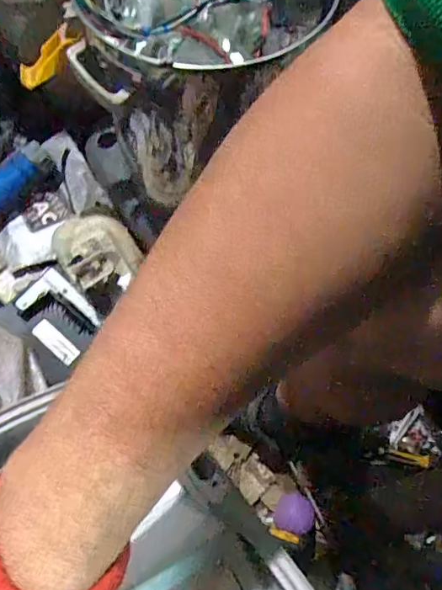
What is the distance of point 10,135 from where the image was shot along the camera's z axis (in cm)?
77.8

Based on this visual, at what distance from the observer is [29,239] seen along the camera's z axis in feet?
2.58

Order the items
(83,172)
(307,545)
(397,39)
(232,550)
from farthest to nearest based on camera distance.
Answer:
(83,172), (307,545), (232,550), (397,39)

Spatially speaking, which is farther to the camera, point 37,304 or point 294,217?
point 37,304

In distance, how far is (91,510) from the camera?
0.17 metres

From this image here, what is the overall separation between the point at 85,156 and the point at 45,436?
69.9cm

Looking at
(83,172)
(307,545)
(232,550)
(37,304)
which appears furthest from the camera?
(83,172)

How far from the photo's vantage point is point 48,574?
17.6 centimetres

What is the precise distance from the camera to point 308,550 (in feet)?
1.96

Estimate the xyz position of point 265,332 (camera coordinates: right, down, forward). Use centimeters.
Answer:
(1.7, 1.5, 18.2)

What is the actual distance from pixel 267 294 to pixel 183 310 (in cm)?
3.2

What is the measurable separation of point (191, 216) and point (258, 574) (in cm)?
23.0

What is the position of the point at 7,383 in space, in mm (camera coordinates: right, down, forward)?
(-255, 105, 567)

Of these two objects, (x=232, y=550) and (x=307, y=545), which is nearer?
(x=232, y=550)

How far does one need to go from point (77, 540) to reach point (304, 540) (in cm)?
50.6

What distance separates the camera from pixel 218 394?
0.607ft

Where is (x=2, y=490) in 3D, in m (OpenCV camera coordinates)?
(-0.088, 0.078, 0.191)

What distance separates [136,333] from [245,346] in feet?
0.14

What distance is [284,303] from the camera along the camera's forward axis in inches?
7.04

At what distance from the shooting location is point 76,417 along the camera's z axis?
18.3 centimetres

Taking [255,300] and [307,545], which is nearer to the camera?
[255,300]

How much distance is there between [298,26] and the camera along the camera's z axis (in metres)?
0.63

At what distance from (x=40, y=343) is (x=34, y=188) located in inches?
10.35
